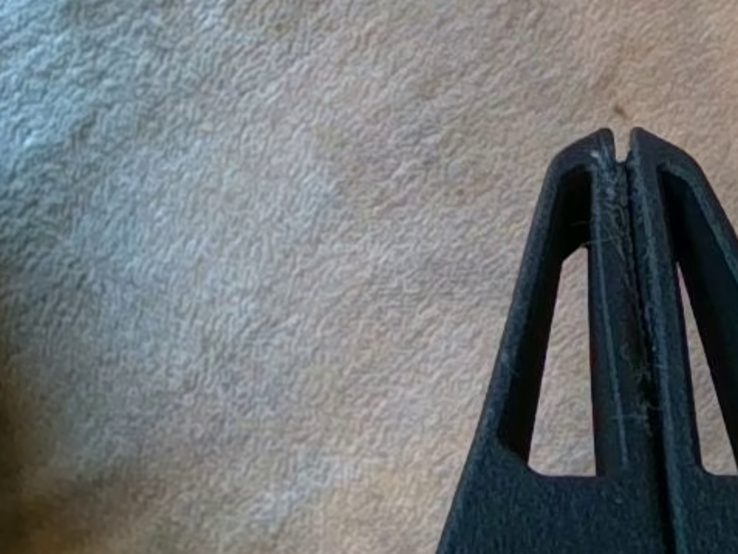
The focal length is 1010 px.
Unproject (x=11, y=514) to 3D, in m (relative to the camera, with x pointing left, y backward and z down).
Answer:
(0.221, -0.695, 0.149)

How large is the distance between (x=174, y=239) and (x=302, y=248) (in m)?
0.081

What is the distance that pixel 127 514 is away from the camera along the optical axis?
683 mm

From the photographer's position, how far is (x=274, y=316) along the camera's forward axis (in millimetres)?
662

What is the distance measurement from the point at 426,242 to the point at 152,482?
0.230 meters

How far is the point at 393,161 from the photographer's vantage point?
0.645 metres

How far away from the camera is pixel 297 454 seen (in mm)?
664

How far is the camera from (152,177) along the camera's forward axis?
2.197 feet

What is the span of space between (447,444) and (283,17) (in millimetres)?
289

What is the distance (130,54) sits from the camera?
2.191 ft

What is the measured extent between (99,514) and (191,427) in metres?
0.080

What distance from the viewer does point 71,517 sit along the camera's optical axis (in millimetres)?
689

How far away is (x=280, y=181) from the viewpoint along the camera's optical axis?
65.7cm

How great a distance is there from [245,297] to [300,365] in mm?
55

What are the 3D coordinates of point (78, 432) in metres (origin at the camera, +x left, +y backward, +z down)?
(0.179, -0.686, 0.098)

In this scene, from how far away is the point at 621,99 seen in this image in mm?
621

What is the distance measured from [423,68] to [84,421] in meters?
0.309

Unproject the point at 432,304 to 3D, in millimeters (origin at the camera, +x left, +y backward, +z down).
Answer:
(-42, -646, 17)
